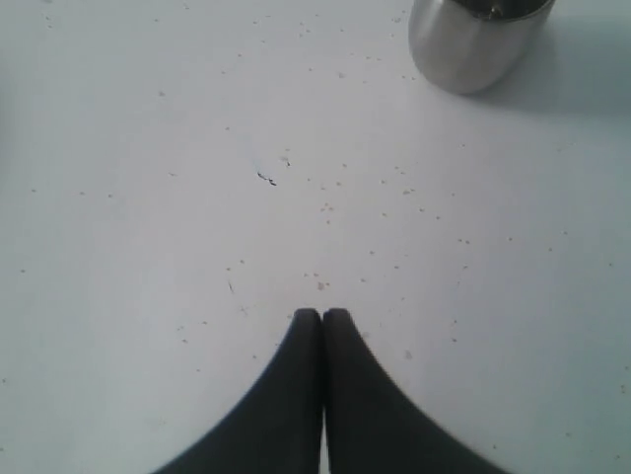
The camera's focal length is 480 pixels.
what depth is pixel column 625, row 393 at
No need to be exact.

26 centimetres

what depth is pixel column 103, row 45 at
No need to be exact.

34 centimetres

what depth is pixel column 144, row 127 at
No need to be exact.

32 centimetres

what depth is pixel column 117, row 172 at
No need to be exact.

30 centimetres

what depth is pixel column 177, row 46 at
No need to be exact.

34 centimetres

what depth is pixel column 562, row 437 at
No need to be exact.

25 centimetres

